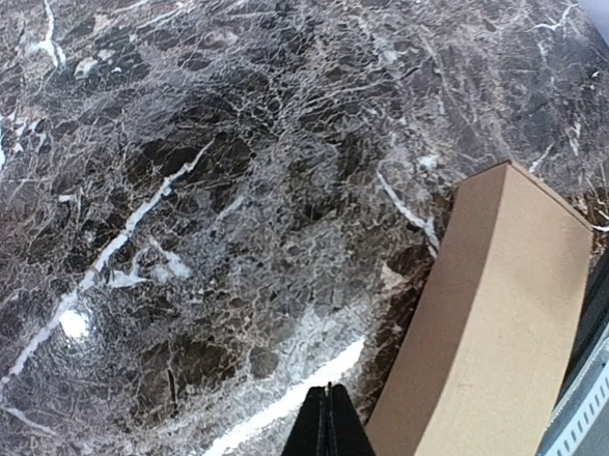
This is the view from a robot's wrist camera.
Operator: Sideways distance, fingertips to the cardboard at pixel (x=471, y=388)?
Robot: 69 millimetres right
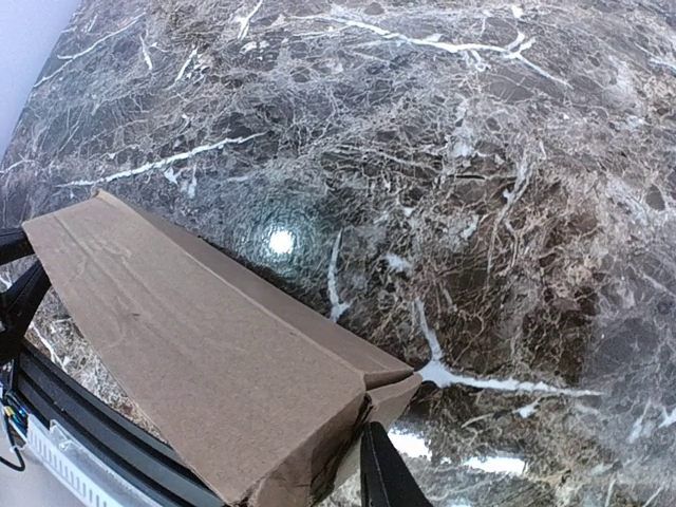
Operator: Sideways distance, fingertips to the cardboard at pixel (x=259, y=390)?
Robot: 18 millimetres left
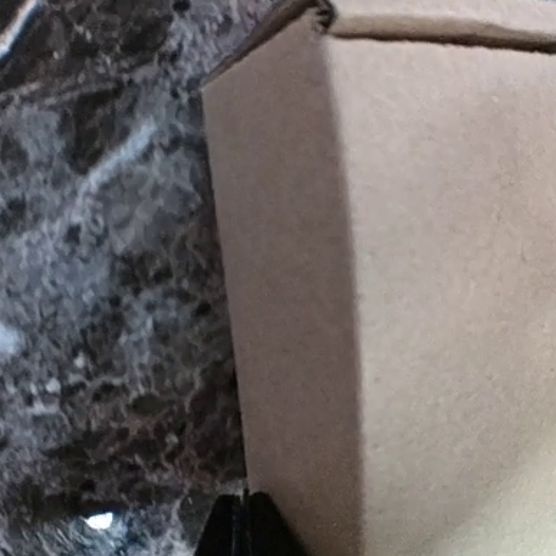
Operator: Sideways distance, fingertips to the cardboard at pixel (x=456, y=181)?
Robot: 24 millimetres right
